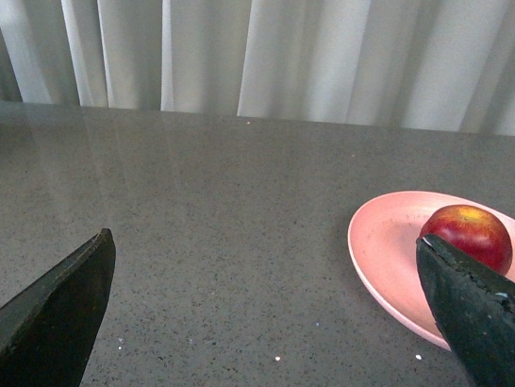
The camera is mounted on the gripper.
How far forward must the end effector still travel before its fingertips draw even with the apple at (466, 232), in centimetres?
roughly 20.4 cm
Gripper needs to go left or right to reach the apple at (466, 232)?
right
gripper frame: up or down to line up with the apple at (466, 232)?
down
